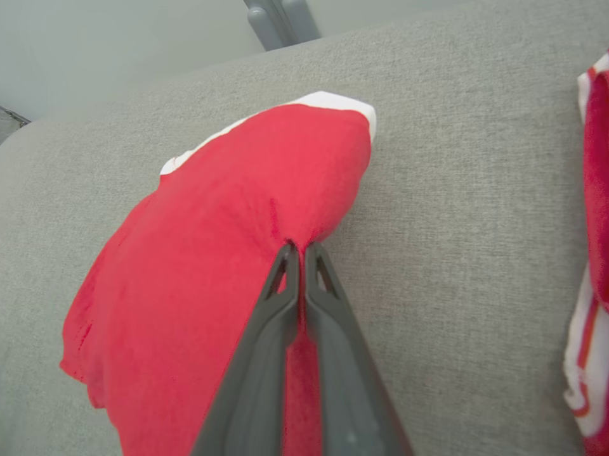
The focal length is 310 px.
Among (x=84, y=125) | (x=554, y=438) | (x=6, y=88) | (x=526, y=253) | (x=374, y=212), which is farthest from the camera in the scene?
(x=6, y=88)

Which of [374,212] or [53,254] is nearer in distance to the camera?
[374,212]

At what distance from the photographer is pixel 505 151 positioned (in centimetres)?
17.0

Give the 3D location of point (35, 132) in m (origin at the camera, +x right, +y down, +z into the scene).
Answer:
(-0.376, -0.134, 0.408)

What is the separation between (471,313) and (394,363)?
0.043 meters

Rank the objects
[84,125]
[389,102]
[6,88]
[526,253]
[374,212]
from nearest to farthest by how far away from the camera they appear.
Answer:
1. [526,253]
2. [374,212]
3. [389,102]
4. [84,125]
5. [6,88]

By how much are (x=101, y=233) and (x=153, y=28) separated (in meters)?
0.561

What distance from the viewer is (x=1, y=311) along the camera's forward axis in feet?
0.941

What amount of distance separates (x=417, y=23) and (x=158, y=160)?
234mm

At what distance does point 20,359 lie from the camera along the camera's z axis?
0.253m

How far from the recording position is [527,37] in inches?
7.65

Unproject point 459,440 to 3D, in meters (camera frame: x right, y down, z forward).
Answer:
(0.067, 0.092, 0.135)

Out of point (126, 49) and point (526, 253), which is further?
point (126, 49)

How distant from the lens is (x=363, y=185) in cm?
19.1

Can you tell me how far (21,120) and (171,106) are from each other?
1.143 m

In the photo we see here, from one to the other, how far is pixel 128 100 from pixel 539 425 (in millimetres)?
427

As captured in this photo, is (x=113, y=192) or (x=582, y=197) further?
(x=113, y=192)

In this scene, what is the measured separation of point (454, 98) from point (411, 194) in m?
0.069

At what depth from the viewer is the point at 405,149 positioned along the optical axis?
0.191 metres

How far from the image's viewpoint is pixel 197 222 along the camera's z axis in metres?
0.144

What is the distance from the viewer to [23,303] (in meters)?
0.275

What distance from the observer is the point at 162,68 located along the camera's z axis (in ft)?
2.361

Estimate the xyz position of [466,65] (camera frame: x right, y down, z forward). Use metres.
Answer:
(0.103, -0.103, 0.200)
